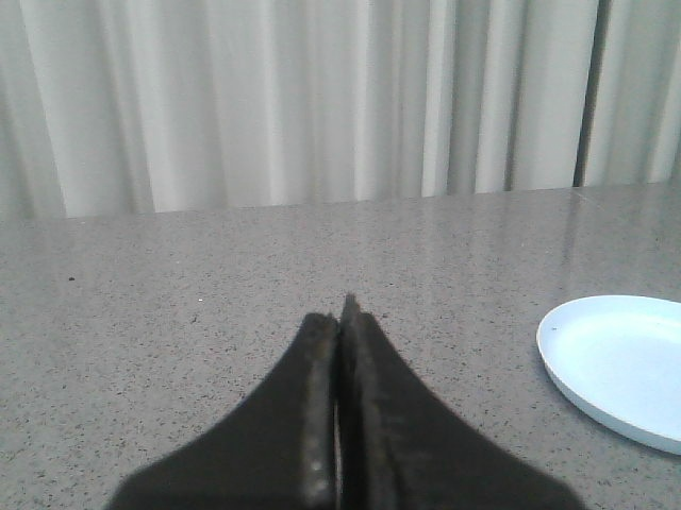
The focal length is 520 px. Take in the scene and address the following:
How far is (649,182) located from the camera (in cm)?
84.6

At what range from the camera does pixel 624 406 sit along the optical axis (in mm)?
372

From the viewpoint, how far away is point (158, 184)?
2.524 ft

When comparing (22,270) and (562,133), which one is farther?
(562,133)

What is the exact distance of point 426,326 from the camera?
0.477 m

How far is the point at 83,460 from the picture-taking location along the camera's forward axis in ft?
1.129

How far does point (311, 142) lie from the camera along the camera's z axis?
0.785 meters

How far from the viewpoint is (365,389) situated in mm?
85

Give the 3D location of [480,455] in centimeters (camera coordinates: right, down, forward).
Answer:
(1.8, 2.8, 6.7)

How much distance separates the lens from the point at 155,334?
1.574ft

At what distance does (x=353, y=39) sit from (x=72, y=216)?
0.478 m

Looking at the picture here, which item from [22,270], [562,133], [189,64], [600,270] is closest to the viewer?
[600,270]

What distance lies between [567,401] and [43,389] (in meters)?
0.399

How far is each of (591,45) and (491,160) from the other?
214 millimetres

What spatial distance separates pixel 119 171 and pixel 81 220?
89mm

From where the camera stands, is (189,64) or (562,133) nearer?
(189,64)

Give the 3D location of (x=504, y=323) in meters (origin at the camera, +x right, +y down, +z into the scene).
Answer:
(0.149, 0.084, 0.477)

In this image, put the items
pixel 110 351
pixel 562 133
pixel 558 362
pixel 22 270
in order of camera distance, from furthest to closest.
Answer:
1. pixel 562 133
2. pixel 22 270
3. pixel 110 351
4. pixel 558 362

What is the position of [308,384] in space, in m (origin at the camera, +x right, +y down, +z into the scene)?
(-0.005, 0.025, 0.085)

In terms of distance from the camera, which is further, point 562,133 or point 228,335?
point 562,133

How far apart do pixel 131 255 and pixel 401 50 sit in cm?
45.9

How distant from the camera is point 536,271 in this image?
1.870 ft

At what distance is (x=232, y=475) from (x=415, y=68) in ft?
2.466
